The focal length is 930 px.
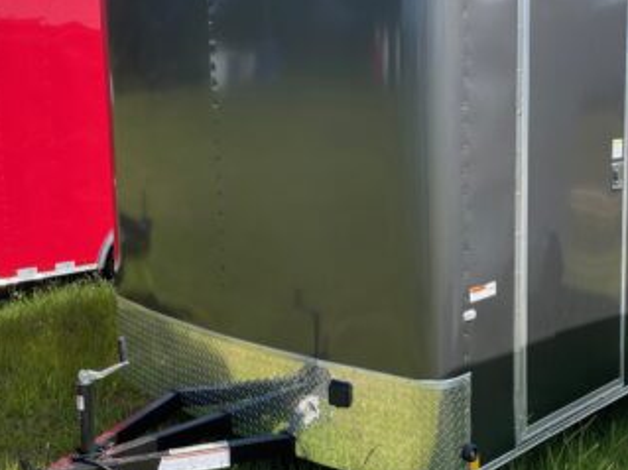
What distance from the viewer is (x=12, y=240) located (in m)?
7.07

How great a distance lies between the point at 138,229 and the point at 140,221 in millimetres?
44

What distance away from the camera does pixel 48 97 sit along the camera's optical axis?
717cm

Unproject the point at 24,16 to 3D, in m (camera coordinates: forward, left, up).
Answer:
(6.99, 2.12, 1.61)

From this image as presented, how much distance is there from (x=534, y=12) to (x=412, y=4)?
1.92ft

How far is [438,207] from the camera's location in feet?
10.1

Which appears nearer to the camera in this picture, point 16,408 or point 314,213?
point 314,213

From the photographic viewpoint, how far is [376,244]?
3235 mm

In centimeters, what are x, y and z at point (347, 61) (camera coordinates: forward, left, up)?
(322, -12, 60)

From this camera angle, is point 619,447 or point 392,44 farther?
point 619,447

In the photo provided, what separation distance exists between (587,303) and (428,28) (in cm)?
148

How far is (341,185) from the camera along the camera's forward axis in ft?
10.9

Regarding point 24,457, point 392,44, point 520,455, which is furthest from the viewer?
point 24,457

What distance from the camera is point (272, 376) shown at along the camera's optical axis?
3.68m

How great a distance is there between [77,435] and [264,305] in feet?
4.83

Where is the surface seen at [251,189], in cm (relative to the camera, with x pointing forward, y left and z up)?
(367, 24, 18)

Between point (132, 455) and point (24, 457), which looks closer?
point (132, 455)

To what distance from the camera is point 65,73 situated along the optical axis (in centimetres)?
725

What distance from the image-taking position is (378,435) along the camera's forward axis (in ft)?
10.9

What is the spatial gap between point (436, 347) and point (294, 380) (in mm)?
674

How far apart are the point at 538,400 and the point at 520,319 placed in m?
0.39

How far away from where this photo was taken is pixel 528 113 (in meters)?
3.36

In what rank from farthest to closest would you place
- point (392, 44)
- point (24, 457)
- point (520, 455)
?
point (24, 457) > point (520, 455) > point (392, 44)
